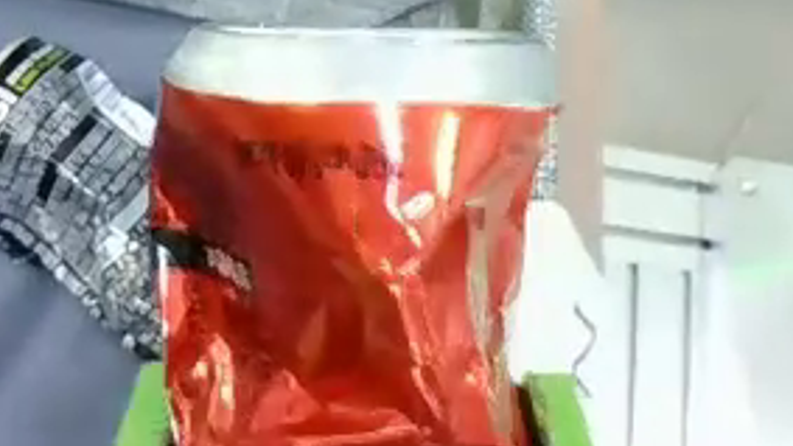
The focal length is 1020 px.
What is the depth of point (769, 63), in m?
1.36
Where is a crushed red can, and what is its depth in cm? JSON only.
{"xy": [346, 175], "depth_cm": 10.7}
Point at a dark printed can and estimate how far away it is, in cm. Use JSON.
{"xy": [46, 147], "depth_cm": 26.4}
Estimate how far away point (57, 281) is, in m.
0.29
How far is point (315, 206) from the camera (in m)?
0.11
